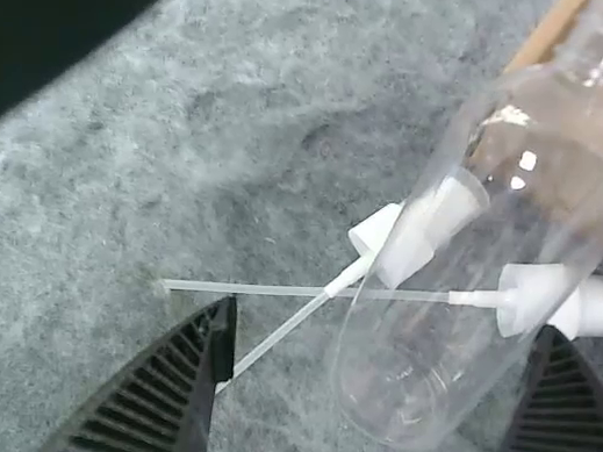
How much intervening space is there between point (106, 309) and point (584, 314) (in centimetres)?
16.3

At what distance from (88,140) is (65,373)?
0.089 m

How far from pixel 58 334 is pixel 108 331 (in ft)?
0.061

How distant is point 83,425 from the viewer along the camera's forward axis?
0.086 m

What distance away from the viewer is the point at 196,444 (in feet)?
0.323

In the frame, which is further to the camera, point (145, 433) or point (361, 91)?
point (361, 91)

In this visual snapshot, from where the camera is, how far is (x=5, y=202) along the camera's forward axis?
0.202 m

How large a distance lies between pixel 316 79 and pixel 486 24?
0.259ft

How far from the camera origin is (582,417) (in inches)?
4.50

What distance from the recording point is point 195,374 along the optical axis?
0.105 meters

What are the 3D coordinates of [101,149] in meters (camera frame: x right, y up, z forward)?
(-0.078, 0.030, 0.205)

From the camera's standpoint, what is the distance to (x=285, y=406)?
176 mm

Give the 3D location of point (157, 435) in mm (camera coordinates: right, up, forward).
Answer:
(-24, -35, 88)

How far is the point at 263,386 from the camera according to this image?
17.8cm

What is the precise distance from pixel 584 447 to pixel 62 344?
0.537ft

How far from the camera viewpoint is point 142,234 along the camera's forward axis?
19.8 cm

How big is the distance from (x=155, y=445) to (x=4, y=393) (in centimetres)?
13.1

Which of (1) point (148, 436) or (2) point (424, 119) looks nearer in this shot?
(1) point (148, 436)

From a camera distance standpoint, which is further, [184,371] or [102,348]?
[102,348]

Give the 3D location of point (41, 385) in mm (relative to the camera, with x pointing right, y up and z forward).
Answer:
(-92, -56, 184)

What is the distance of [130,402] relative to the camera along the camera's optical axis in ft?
0.306
